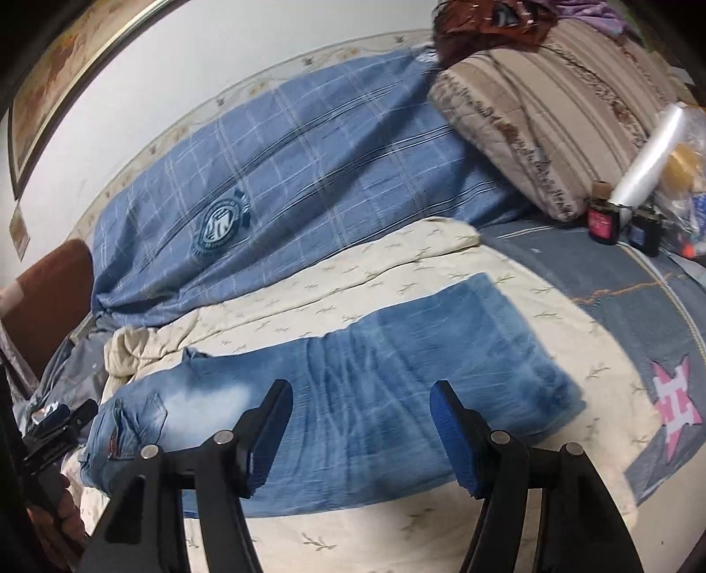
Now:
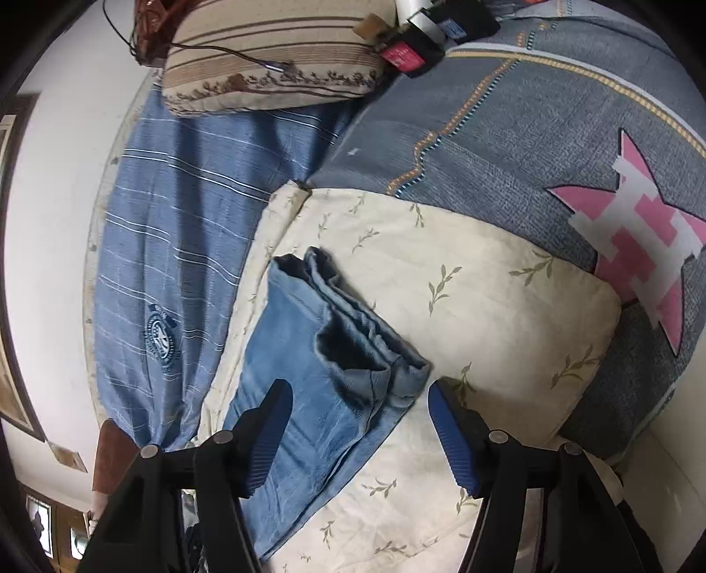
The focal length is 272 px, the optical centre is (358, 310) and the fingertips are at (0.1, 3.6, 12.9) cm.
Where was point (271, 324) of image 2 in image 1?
[432, 314]
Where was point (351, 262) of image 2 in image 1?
[533, 321]
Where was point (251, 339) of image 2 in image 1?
[390, 309]
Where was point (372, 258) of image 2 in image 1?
[553, 330]
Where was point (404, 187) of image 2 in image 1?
[581, 306]
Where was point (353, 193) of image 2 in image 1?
[538, 280]
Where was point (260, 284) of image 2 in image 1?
[392, 270]
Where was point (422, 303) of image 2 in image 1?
[582, 374]
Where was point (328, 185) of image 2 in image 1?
[508, 255]
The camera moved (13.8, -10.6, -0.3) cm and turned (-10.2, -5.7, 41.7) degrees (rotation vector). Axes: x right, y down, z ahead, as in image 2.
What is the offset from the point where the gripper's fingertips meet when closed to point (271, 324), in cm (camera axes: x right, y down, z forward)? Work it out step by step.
Same point in image 1: (432, 314)
Lens distortion: small
Corrected for the turn = (432, 314) rotated by (10.2, 5.7, -41.7) degrees = (428, 205)
Parallax in x = 428 - 271 = 157 px
Pixels from centre = 428 - 358 = 70 px
Depth = (focal length * move right - pixels from centre * move ahead) / parallax = (272 * 13.8 - 70 * (-0.3)) / 157 = (3753.6 - (-21)) / 157 = 3774.6 / 157 = 24.0 cm
Right of the camera ≈ -8.0 cm
Down from the camera ≈ 1.3 cm
Offset = (right, down, depth) - fingertips = (-8.0, 1.3, 24.0) - (0.1, 3.6, 12.9) = (-8.1, -2.3, 11.1) cm
Is that point where the fingertips would close? no
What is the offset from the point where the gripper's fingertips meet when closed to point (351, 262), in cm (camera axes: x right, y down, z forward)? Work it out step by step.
Same point in image 1: (533, 321)
Lens distortion: too large to triangulate
Estimated depth ≈ 19.0 cm
Right of the camera = (x - centre x) * depth / focal length = (351 - 358) * 19.0 / 272 = -0.5 cm
Down from the camera = (y - centre y) * depth / focal length = (262 - 310) * 19.0 / 272 = -3.4 cm
Offset = (right, down, depth) - fingertips = (-0.5, -3.4, 19.0) - (0.1, 3.6, 12.9) = (-0.6, -7.0, 6.1) cm
Is that point where the fingertips would close? no
